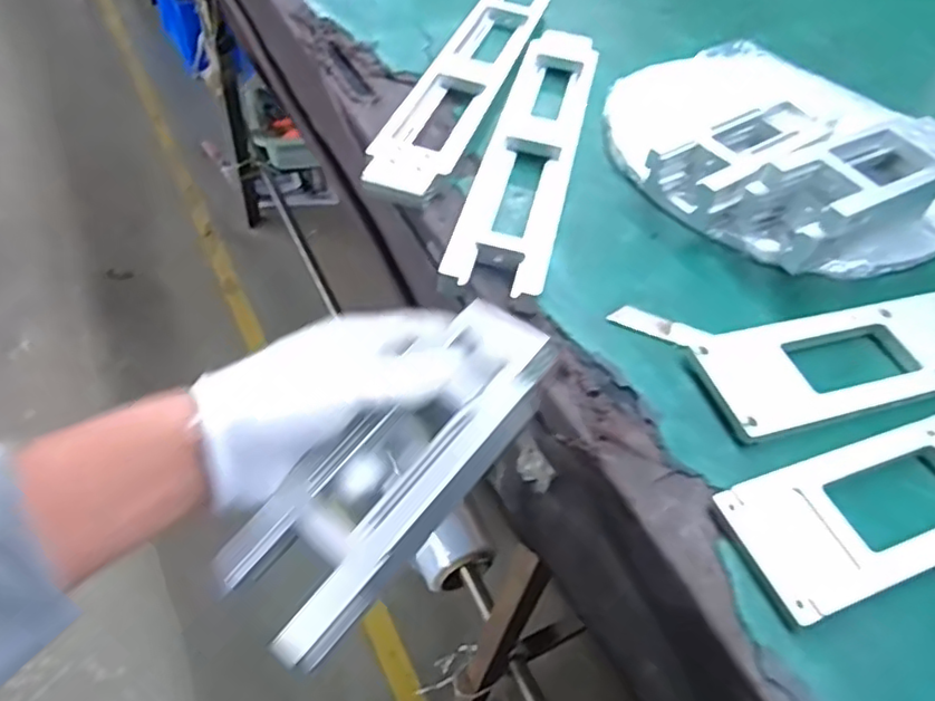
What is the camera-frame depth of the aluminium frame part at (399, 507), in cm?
33.2
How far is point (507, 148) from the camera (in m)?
0.597
